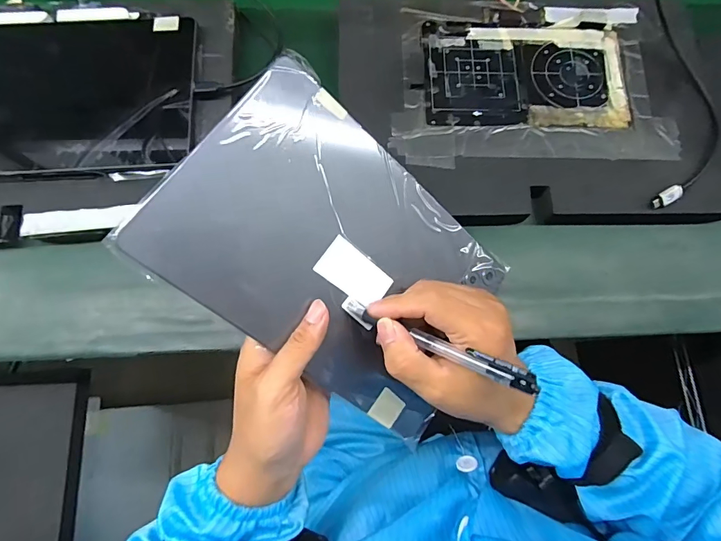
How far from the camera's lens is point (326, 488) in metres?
0.48

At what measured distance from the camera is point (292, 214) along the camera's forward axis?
29.3 centimetres

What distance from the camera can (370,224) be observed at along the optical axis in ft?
1.02

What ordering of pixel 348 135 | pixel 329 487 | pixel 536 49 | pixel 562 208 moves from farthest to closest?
1. pixel 329 487
2. pixel 536 49
3. pixel 562 208
4. pixel 348 135

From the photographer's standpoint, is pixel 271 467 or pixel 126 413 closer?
pixel 271 467

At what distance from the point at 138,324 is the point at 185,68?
0.834ft

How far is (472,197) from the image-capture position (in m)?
0.40

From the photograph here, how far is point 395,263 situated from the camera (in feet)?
1.05

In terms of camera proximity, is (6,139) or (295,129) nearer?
(295,129)

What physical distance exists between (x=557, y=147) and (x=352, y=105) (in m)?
0.21

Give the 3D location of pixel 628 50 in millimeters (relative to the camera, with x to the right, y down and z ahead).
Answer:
(286, -236, 421)

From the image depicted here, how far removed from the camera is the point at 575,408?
0.29 meters

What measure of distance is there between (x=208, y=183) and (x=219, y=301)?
0.08 m

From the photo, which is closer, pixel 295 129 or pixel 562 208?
pixel 295 129

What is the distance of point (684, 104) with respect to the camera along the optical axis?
40.2cm

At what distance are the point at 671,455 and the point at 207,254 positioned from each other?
0.36 metres

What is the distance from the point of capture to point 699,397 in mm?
516

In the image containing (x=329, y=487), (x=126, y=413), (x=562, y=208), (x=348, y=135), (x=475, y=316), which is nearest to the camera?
(x=475, y=316)

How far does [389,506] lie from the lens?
1.145ft

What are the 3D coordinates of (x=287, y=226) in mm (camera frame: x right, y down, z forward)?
(-51, -31, 292)

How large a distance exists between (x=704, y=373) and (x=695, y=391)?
0.102 feet

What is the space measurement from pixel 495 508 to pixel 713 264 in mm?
321

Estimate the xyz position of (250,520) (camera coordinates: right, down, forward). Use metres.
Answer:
(-0.073, 0.166, 0.287)
